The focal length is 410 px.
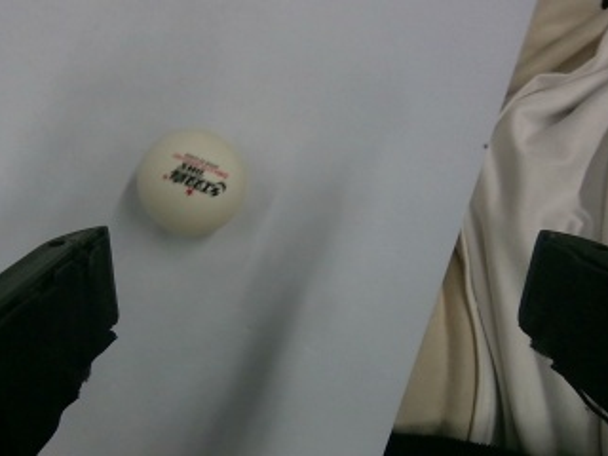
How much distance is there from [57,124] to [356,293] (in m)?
0.147

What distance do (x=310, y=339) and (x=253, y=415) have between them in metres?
0.039

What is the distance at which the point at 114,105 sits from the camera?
0.566 ft

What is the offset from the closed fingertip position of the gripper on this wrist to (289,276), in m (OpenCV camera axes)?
(-0.009, 0.014, 0.066)

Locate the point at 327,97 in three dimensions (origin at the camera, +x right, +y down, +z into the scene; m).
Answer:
(0.011, -0.061, 0.193)

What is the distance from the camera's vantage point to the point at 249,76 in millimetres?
186

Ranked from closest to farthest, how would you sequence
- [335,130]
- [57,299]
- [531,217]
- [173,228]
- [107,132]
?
[57,299] < [173,228] < [107,132] < [335,130] < [531,217]

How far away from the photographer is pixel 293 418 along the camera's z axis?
0.173 m

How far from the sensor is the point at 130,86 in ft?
0.573

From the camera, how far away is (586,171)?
246 mm

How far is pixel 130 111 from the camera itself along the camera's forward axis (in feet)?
0.569

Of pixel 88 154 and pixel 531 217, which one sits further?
pixel 531 217

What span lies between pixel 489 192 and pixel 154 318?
196 mm

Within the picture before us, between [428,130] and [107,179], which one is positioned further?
[428,130]

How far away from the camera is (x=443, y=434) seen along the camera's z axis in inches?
10.27

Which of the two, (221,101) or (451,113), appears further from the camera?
(451,113)

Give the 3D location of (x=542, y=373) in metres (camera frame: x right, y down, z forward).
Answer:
(0.132, 0.081, 0.236)

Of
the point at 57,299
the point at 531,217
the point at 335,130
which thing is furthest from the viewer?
the point at 531,217

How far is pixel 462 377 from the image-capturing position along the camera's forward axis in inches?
10.03

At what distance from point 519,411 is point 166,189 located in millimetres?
233

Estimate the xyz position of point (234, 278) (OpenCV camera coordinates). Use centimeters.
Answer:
(-3.0, 2.1, 17.5)

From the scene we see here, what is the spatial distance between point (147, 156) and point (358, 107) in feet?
0.331

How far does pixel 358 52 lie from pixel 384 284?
11.0 centimetres

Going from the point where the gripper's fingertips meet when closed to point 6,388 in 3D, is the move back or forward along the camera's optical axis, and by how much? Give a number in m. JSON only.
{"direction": "back", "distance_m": 0.057}

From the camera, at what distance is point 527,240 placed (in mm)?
237

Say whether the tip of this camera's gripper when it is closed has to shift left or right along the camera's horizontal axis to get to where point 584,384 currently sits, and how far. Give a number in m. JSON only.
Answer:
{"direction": "right", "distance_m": 0.049}

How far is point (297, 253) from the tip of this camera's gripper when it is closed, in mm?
68
